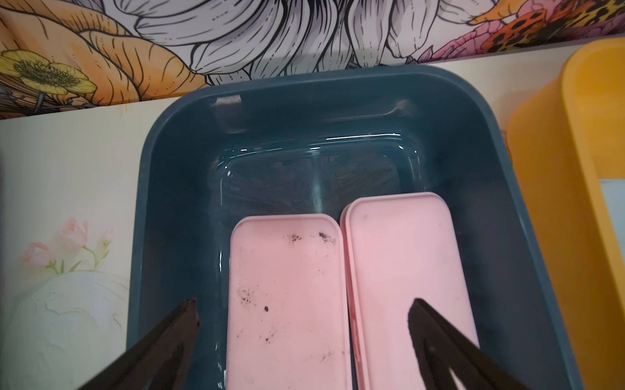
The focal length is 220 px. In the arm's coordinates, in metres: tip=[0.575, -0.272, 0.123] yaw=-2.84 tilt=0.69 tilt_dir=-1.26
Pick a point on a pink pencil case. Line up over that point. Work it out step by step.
Pink pencil case: at (402, 256)
Where the gripper would land: (306, 280)
Error right in the picture ≈ 0.077 m
Error up in the picture ≈ 0.016 m
Picture right, in the arm's axes = (cos(yaw), sin(yaw)) = (cos(-2.84), sin(-2.84)) = (-0.955, -0.297)
Picture up, in the arm's axes = (-sin(yaw), cos(yaw)) = (0.297, -0.955)
Move = error right × picture right + error up × picture up = 0.077 × (-0.955, -0.297) + 0.016 × (0.297, -0.955) = (-0.069, -0.038) m
New position = tip + move = (0.575, -0.272) + (-0.069, -0.038) = (0.506, -0.310) m
Distance to move = √((-0.069)² + (-0.038)²) = 0.079 m
Lined up to begin with (within 0.02 m)? 0.079 ≥ 0.02, so no
